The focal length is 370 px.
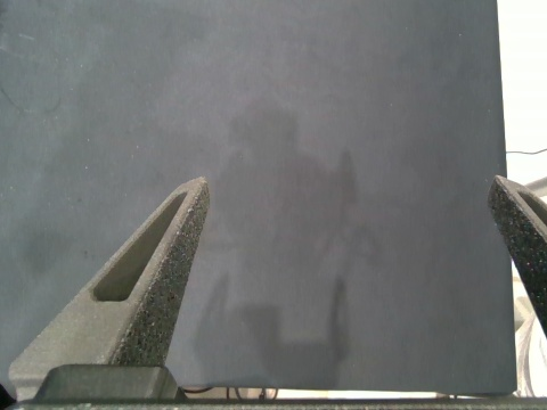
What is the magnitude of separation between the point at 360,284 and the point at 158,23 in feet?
1.033

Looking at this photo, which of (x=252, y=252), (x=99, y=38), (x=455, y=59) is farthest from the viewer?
(x=455, y=59)

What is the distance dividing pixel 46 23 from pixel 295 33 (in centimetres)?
23.0

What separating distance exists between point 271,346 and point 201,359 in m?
0.058

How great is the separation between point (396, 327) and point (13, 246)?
12.89 inches

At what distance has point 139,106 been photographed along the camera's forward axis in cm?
35.0

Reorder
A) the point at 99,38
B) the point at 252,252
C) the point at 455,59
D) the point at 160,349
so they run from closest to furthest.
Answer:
the point at 160,349
the point at 252,252
the point at 99,38
the point at 455,59

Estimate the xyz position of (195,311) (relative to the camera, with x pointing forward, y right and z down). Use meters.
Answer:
(0.317, -0.064, 0.089)

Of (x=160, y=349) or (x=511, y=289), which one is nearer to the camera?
(x=160, y=349)

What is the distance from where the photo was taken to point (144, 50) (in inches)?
14.25

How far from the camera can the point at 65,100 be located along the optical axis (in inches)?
13.56

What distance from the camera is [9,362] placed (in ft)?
0.976

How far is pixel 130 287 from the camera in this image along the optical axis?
8.8 cm

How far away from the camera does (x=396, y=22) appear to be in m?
0.401

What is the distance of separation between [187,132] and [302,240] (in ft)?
0.474

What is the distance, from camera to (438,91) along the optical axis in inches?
15.28

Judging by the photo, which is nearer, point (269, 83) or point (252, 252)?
point (252, 252)

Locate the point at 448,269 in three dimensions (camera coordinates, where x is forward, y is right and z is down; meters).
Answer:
(0.347, 0.172, 0.064)

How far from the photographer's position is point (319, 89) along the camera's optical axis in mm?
373

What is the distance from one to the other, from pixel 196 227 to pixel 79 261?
0.242 m

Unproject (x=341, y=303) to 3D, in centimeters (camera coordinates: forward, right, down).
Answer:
(33.1, 6.2, 8.9)

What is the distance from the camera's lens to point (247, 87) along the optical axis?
0.365m

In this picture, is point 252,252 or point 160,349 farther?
point 252,252
